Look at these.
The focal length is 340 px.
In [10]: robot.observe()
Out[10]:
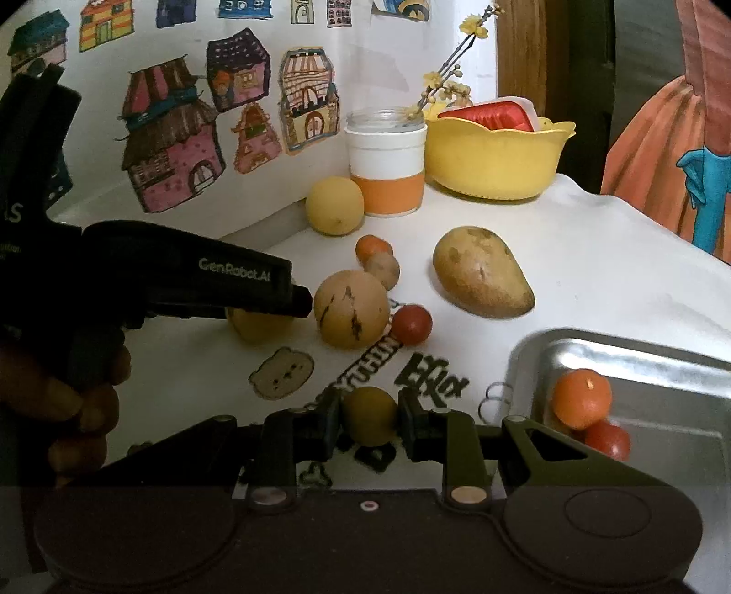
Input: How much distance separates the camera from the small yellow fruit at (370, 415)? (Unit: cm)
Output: 12.5 cm from the camera.
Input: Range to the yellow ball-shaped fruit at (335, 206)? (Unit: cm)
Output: Roughly 29.7 cm.
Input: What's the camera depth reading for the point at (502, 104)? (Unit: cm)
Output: About 29.8 cm from the camera.
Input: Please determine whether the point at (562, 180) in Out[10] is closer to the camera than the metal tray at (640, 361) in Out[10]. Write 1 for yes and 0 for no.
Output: 0
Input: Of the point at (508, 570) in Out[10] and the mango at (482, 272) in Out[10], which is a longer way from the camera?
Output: The farther one is the mango at (482, 272) in Out[10].
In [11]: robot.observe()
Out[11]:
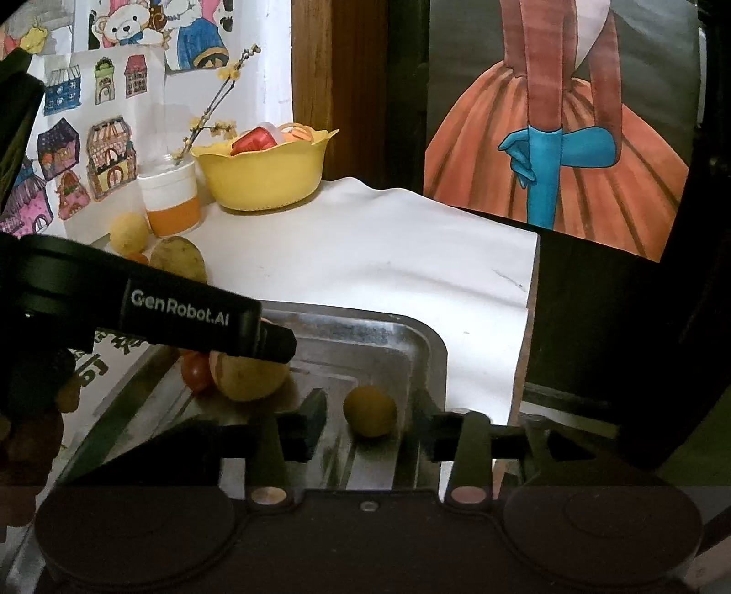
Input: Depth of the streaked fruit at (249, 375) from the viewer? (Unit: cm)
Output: Approximately 17.8 cm.
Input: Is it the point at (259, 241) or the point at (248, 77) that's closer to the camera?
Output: The point at (259, 241), by the look of it.
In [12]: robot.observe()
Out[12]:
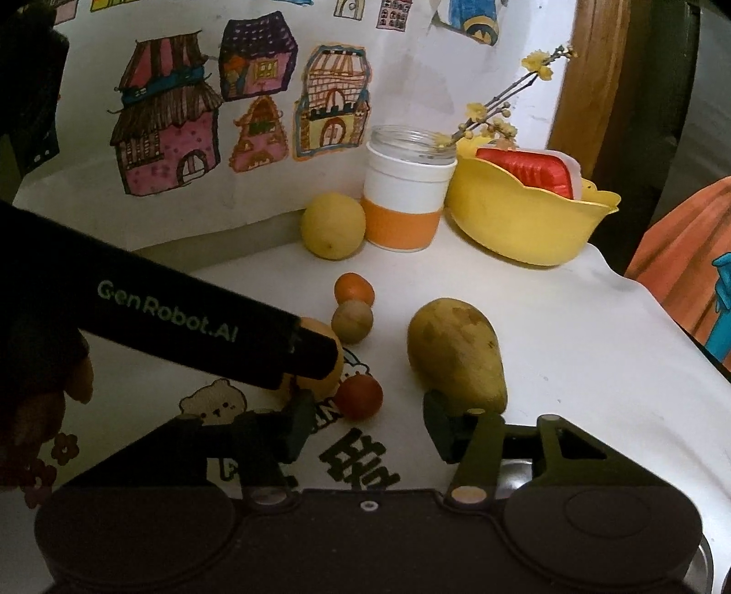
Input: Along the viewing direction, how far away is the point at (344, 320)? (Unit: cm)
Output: Maybe 21.3 cm.
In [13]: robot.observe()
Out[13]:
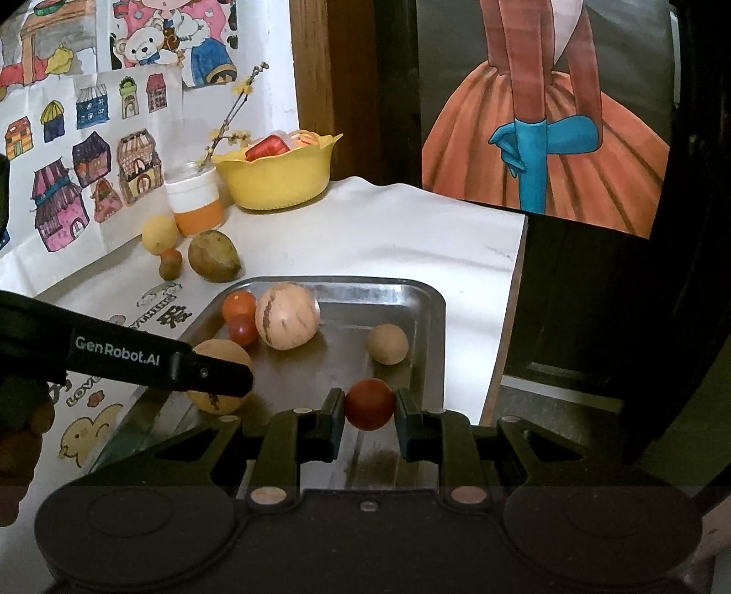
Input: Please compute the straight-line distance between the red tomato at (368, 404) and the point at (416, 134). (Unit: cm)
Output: approx 75.3 cm
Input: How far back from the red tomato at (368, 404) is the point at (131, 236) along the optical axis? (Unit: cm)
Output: 26.5 cm farther.
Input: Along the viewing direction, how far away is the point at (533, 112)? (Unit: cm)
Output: It's 57.9 cm away.
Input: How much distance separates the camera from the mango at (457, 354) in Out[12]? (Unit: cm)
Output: 17.1 cm from the camera.
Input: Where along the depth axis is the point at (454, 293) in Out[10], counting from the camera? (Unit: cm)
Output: I'd say 21.4 cm.
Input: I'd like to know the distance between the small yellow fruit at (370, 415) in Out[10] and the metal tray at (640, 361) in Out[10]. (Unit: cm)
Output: The distance is about 17.2 cm.
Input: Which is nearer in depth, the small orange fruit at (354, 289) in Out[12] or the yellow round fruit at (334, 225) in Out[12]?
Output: Should be the small orange fruit.
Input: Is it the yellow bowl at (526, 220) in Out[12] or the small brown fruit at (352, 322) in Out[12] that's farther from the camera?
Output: The yellow bowl, I'd say.
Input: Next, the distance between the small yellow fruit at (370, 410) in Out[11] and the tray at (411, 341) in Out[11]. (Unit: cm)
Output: Looks like 7.1 cm.
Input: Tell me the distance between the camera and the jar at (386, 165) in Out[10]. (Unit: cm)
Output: That's 30.6 cm.
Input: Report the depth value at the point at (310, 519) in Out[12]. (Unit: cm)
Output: Its depth is about 5.0 cm.
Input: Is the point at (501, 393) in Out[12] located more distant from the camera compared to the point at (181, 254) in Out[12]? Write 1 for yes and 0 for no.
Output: 0
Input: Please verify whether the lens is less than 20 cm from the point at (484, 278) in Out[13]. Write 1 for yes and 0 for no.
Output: 0
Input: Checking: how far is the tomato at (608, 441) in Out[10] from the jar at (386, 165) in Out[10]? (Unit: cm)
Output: 28.9 cm
